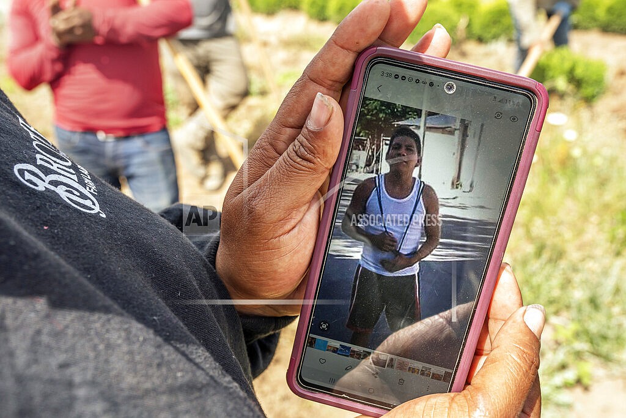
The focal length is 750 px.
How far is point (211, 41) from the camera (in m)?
3.811
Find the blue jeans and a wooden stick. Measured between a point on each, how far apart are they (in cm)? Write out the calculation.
Blue jeans: at (127, 162), depth ≈ 264.5 cm
Wooden stick: at (205, 101), depth ≈ 301.0 cm
Difference across the image ≈ 34.9 cm
Depth difference = 301.0 − 264.5 = 36.5 cm
Straight-line distance = √(difference across the image² + depth difference²) = √(34.9² + 36.5²) = 50.5 cm
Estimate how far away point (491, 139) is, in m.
1.384
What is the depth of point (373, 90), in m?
1.396
